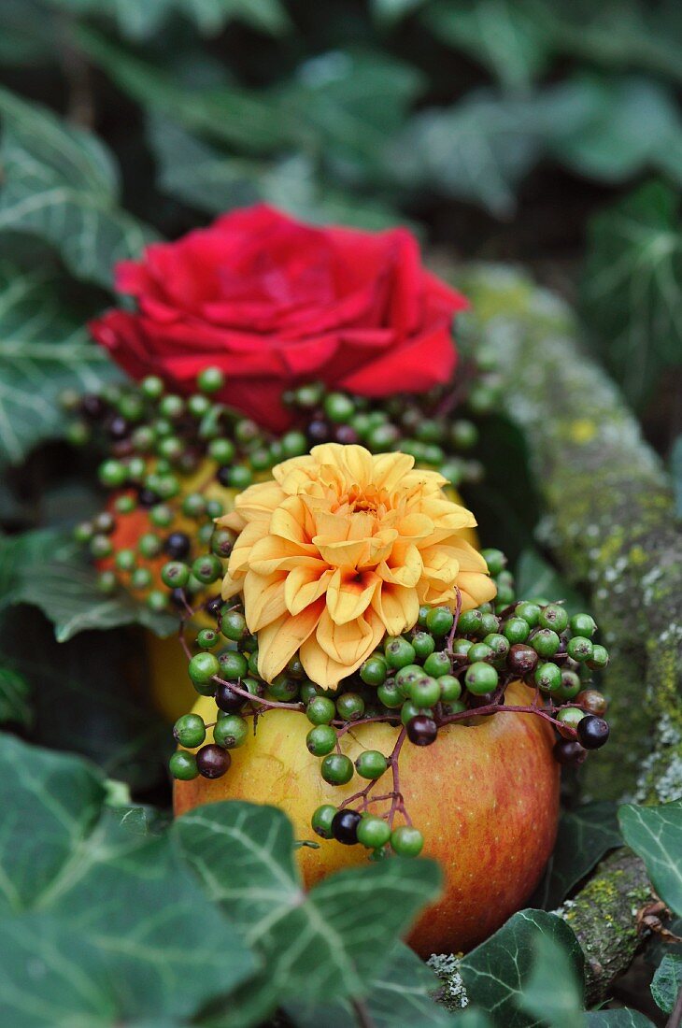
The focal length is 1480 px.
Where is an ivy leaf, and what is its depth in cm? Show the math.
Location: (295, 915)
Edges: (174, 829), (388, 952)
Apparent size = sqrt((388 - 174)**2 + (952 - 829)**2) = 247 px
Physical size ~ 4.2 cm
Distance from the camera = focal length * physical size / apparent size = 1480 * 4.2 / 247 = 25.2 cm
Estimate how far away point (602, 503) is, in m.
0.40
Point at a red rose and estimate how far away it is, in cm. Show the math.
Location: (285, 312)
Edges: (100, 319), (463, 306)
Apparent size = sqrt((463 - 100)**2 + (319 - 306)**2) = 363 px
Physical size ~ 9.0 cm
Distance from the camera = focal length * physical size / apparent size = 1480 * 9.0 / 363 = 36.7 cm
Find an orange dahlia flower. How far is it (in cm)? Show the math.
Location: (348, 556)
Edges: (224, 597), (471, 513)
Apparent size = sqrt((471 - 224)**2 + (597 - 513)**2) = 261 px
Physical size ~ 5.2 cm
Distance from the camera = focal length * physical size / apparent size = 1480 * 5.2 / 261 = 29.5 cm
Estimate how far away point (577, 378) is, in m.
0.46
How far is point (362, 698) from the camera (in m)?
0.29
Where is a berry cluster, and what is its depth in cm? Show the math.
Location: (396, 695)
Edges: (175, 726), (606, 664)
Apparent size = sqrt((606 - 175)**2 + (726 - 664)**2) = 435 px
Physical size ~ 8.6 cm
Distance from the camera = focal length * physical size / apparent size = 1480 * 8.6 / 435 = 29.3 cm
